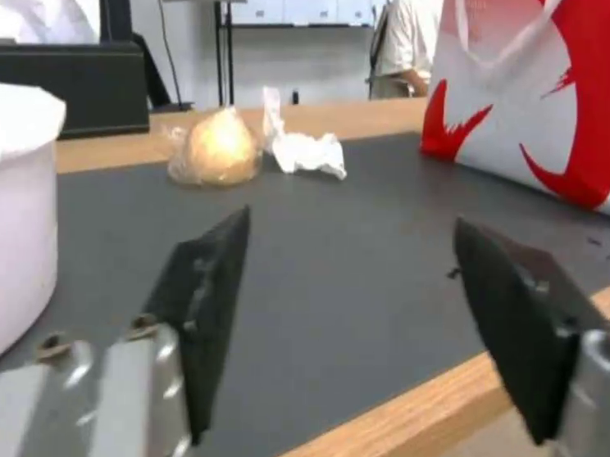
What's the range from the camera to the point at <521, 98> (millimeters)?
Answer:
431
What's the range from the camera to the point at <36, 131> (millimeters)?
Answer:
221
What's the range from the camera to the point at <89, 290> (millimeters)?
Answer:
290
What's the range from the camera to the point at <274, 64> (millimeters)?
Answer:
3145
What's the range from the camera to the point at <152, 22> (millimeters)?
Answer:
2658
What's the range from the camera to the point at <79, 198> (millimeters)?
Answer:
416
